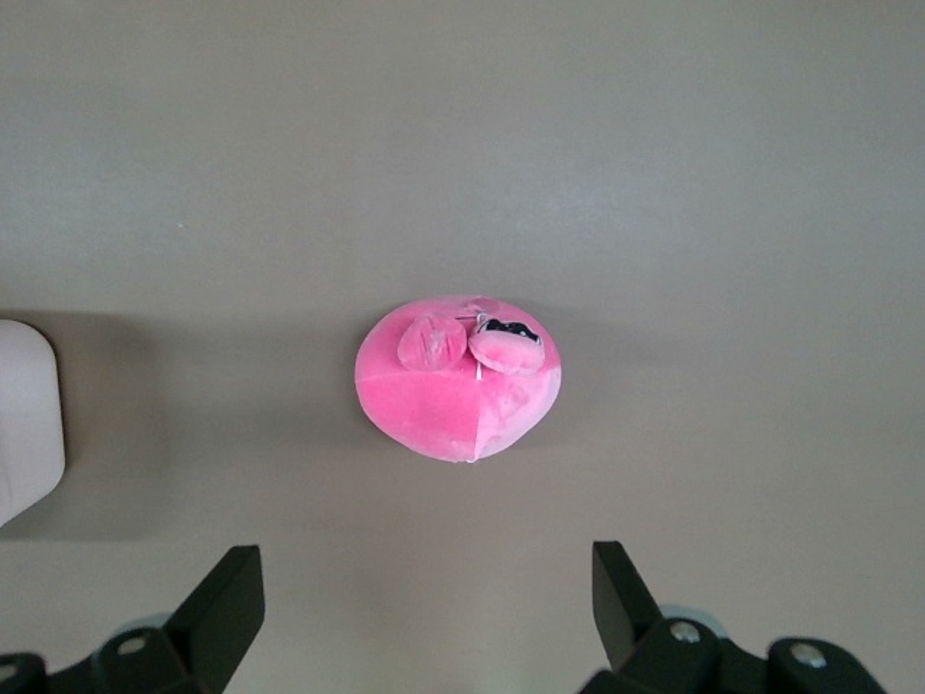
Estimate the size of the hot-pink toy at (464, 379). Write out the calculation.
Physical size ≈ 19.6 cm
Edges: (356, 379), (560, 379)
Apparent size = 560 - 356 = 204 px
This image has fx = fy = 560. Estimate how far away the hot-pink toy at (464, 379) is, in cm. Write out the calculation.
Distance from the camera = focal length * physical size / apparent size = 560 * 19.6 / 204 = 53.8 cm
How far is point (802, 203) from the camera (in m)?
0.552
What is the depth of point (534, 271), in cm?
56.6
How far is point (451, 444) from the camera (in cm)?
51.4
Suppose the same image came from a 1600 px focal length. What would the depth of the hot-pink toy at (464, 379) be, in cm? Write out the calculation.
Distance from the camera = focal length * physical size / apparent size = 1600 * 19.6 / 204 = 153.7 cm
